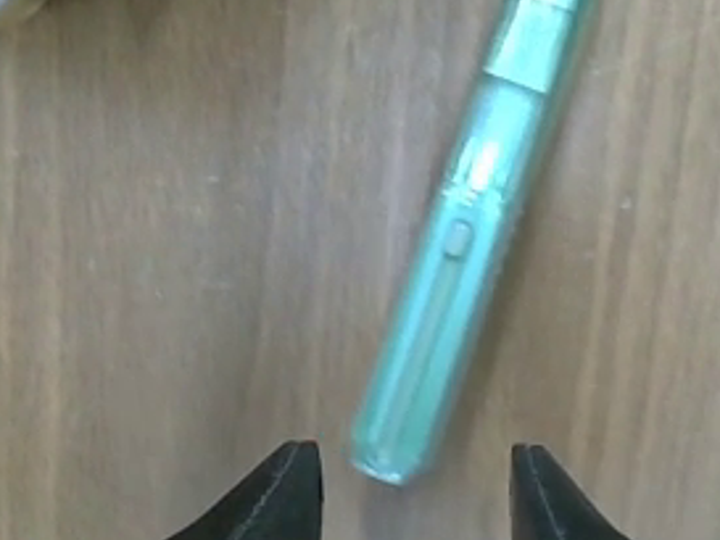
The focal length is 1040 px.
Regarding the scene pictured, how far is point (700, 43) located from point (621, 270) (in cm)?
3.8

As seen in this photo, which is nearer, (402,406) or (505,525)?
(402,406)

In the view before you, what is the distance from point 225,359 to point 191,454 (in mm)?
20

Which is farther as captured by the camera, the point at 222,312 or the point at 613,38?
the point at 222,312

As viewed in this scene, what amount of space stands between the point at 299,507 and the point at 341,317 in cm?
5.8

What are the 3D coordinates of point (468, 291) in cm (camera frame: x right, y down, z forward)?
(1.6, 0.3, 15.5)

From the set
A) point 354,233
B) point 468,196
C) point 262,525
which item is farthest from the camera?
point 354,233

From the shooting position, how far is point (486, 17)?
0.166 meters

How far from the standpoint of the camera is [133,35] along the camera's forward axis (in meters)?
0.181

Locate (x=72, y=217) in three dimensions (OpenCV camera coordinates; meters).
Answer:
(-0.051, -0.009, 0.189)

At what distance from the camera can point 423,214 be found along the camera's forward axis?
17.4 cm

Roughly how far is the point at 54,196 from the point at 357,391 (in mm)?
64

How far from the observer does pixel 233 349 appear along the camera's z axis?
18.6 cm

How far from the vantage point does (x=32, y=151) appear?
0.189m

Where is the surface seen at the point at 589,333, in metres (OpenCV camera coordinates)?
(0.039, 0.011, 0.171)

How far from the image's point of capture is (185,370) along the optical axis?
189mm

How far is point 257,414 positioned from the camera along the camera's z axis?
0.187m

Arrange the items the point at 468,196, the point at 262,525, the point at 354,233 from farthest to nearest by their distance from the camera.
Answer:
the point at 354,233, the point at 468,196, the point at 262,525

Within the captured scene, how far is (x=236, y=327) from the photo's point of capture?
186mm

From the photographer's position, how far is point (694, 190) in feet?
0.534

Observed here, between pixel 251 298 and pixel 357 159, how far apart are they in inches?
1.23

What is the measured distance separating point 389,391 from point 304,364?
2.9 cm

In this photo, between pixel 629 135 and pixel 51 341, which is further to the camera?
pixel 51 341
